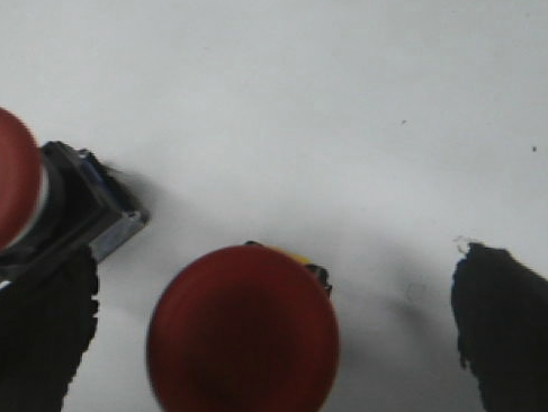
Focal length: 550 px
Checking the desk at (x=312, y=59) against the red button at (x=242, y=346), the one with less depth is the red button.
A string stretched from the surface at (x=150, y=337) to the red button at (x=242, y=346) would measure 2.0 centimetres.
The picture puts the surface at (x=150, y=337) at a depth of 11.6 centimetres.
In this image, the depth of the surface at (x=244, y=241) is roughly 19.1 centimetres.
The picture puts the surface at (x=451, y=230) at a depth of 18.7 centimetres.
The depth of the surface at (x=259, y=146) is 19.6 centimetres.
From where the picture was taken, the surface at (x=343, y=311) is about 18.5 centimetres away.
